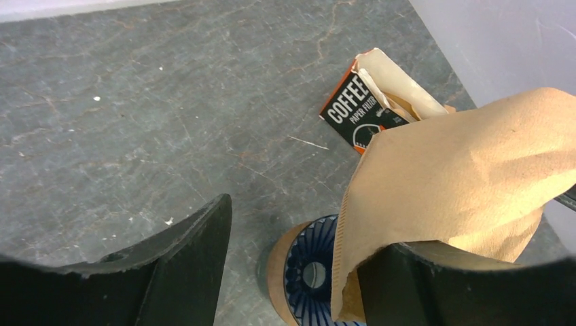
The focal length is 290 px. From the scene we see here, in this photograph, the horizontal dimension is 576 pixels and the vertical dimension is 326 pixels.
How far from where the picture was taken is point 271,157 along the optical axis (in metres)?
0.442

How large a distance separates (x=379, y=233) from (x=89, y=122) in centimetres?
43.2

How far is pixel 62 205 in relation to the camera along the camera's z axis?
35.5 cm

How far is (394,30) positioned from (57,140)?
610mm

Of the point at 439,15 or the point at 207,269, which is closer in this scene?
the point at 207,269

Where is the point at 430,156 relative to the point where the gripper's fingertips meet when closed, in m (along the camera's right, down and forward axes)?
(0.057, -0.022, -0.032)

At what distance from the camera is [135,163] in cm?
39.2

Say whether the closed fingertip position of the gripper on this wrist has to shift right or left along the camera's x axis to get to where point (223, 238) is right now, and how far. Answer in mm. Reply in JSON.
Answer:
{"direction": "left", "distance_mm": 28}

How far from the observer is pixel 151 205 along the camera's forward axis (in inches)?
14.97

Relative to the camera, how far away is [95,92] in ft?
1.340

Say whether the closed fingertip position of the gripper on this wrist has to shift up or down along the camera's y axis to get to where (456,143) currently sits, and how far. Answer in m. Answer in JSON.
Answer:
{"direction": "up", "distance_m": 0.027}

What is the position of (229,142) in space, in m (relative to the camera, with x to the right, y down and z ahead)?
(-0.092, -0.032, 0.434)

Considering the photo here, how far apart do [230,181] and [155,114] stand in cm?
14.5

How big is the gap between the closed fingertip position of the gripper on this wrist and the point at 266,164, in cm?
29.1

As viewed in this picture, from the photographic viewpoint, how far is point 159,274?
68mm

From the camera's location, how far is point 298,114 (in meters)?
0.477

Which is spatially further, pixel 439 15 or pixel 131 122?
pixel 439 15

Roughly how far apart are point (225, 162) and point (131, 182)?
12.5 centimetres

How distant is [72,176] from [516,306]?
451 mm

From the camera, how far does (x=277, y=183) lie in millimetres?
432

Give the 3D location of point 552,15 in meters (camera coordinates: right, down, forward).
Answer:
(0.422, -0.240, 0.474)

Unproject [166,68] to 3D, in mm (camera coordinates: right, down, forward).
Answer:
(-193, -146, 447)

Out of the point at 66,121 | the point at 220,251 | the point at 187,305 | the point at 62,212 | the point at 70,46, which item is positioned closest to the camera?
the point at 187,305

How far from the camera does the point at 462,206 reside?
0.099m

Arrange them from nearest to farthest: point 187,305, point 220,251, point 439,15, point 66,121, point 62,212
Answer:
point 187,305
point 220,251
point 62,212
point 66,121
point 439,15

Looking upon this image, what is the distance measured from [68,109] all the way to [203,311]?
417mm

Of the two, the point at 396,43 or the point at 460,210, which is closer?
the point at 460,210
